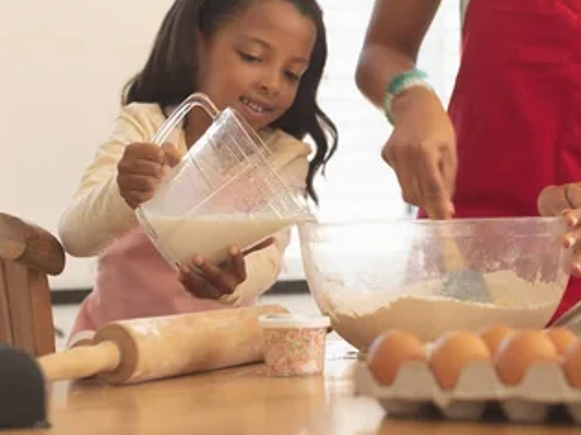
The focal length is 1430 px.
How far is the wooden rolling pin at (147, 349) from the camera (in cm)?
103.9
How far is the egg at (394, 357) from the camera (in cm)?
79.7
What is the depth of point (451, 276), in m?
1.062
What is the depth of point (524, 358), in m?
0.766
